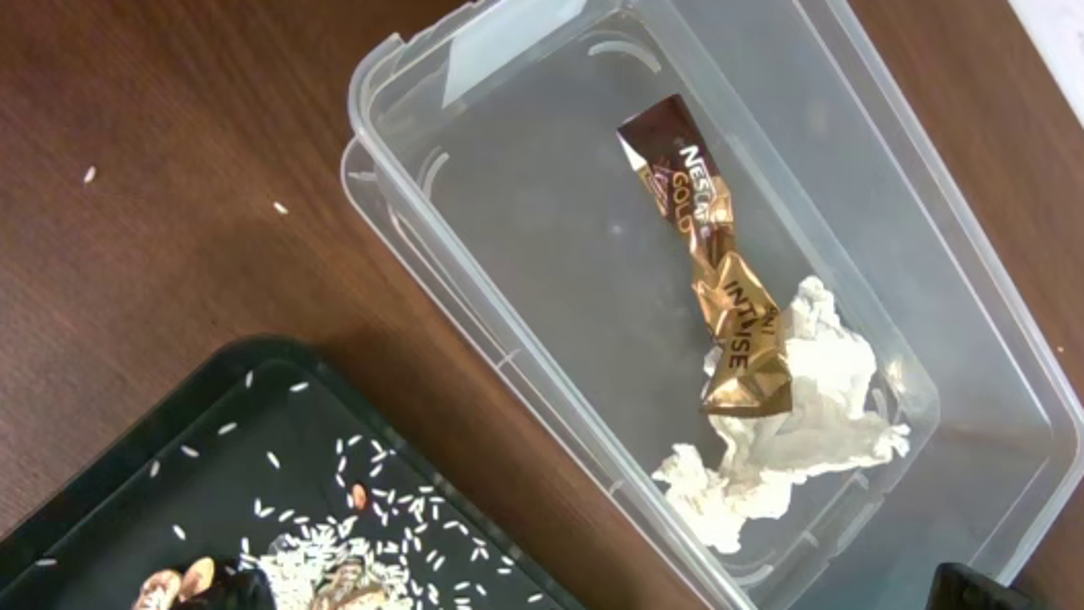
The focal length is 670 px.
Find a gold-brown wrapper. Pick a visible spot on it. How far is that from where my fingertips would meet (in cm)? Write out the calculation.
Where the fingertips would meet: pixel (600, 603), depth ≈ 9.5 cm
Gold-brown wrapper: pixel (713, 274), depth ≈ 32.3 cm
Forward = object depth - fingertip depth = 32.3 - 9.5 = 22.8 cm
Right of the fingertips ≈ 5.2 cm
Down from the fingertips ≈ -7.9 cm
Distance = √(forward² + right² + down²) = √(22.8² + 5.2² + (-7.9)²) = 24.7 cm
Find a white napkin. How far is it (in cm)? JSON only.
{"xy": [801, 415], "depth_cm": 34.1}
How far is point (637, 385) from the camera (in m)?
0.338
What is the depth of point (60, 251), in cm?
26.0
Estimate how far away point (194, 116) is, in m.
0.275
